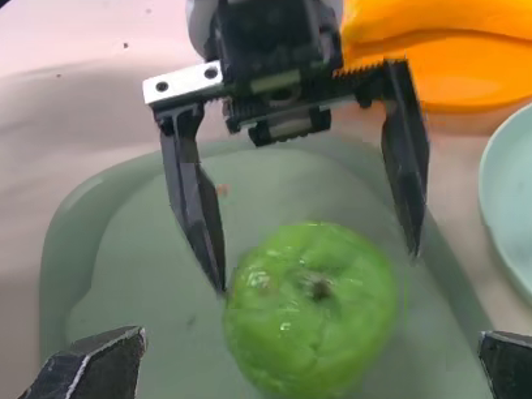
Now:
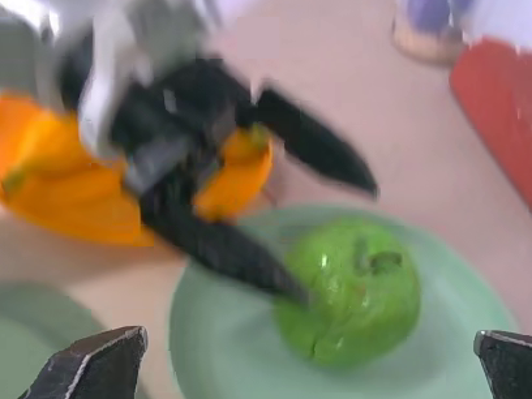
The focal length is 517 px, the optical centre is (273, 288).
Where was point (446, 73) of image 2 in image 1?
out of view
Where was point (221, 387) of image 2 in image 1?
[521, 247]
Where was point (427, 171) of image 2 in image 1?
out of view
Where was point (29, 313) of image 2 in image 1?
[348, 160]
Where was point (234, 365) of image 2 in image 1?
out of view
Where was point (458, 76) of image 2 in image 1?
out of view
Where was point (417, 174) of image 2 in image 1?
out of view
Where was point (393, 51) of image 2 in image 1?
out of view
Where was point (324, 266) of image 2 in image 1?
moved
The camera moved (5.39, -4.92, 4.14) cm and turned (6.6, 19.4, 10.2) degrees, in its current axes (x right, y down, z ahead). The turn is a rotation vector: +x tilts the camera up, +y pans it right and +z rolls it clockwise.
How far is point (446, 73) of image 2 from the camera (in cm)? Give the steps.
Match in image 1: out of view, so can't triangulate
Depth by eye ≈ 53.8 cm
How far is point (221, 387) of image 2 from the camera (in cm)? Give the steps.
Match in image 1: (521, 247)
Lens distortion: small
Without the rotation = (521, 247) rotated by (-6.6, -19.4, -10.2) degrees = (325, 284)
Shift in x = 325 - 221 = 104 px
Pixels from centre = 325 - 273 = 52 px
Depth = (focal length × move right - pixels from centre × move ahead) / shift = (517 × 5.39 - 52 × 4.14) / 104 = (2786.63 - 215.28) / 104 = 2571.35 / 104 = 24.7 cm
